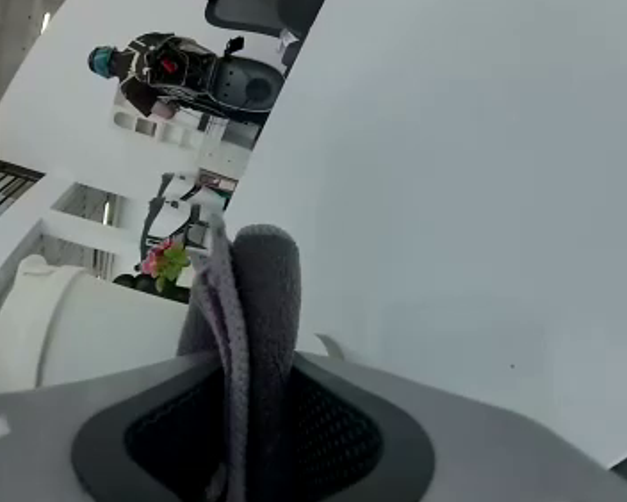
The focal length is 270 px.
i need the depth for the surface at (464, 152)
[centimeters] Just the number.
12.9
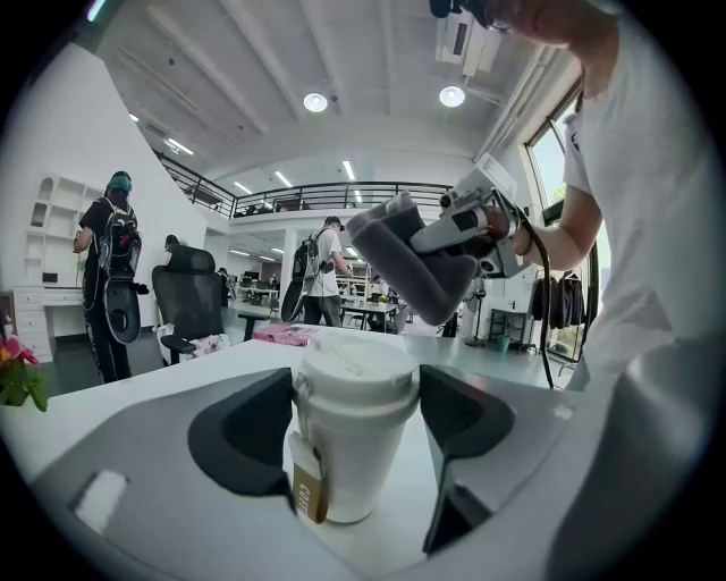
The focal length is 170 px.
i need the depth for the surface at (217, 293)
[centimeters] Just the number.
102.4
